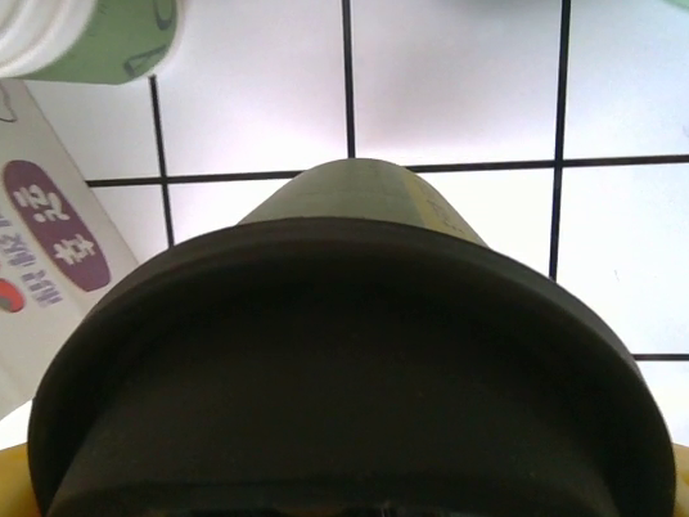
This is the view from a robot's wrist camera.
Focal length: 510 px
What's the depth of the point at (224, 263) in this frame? The depth of the point at (224, 263) is 5.5cm.
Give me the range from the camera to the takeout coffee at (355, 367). The takeout coffee at (355, 367) appears at a camera distance of 5.0cm.
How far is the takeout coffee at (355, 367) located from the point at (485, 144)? Taking depth into account, the takeout coffee at (355, 367) and the point at (485, 144) are 22.1cm apart.
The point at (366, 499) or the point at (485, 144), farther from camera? Between the point at (366, 499) and the point at (485, 144), the more distant from the lens is the point at (485, 144).
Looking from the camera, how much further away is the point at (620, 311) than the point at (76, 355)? The distance from the camera to the point at (620, 311) exceeds that to the point at (76, 355) by 20.3cm.
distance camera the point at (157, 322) Seen from the camera, the point at (157, 322) lies at a depth of 5.9cm.
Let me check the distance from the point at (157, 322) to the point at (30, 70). The direct distance between the point at (157, 322) and the point at (30, 70) works out to 14.4cm.
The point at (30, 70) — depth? Along the camera's viewing axis, the point at (30, 70) is 15.9cm out.
